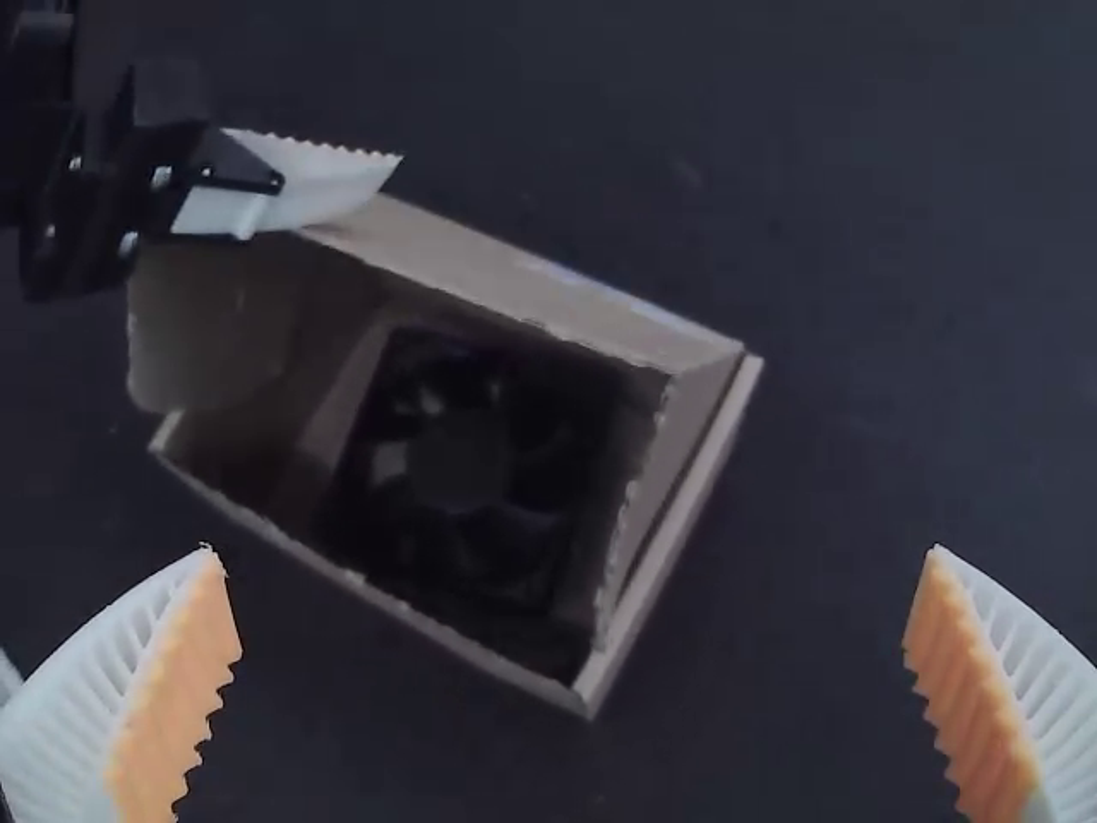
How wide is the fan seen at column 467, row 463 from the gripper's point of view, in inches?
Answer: About 3.8 in.
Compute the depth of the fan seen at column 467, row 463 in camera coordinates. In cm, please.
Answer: About 36.8 cm.
